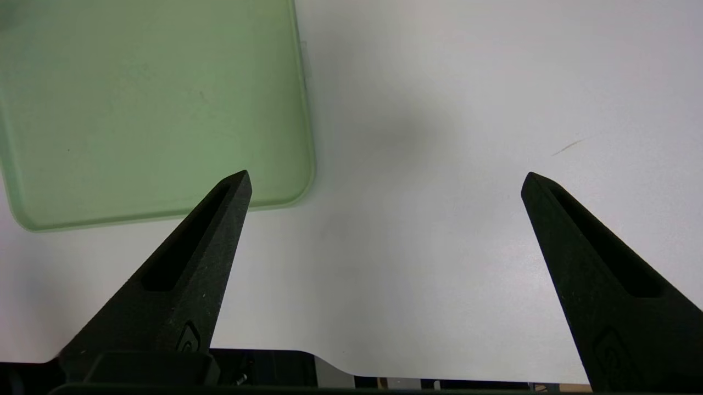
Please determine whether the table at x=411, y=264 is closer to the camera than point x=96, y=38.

yep

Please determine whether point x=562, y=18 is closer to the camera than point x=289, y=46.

yep

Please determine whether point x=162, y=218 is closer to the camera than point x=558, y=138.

nope

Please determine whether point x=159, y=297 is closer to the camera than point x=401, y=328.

yep

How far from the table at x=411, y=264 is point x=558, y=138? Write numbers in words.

six inches

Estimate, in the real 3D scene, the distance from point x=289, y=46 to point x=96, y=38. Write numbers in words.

nine inches

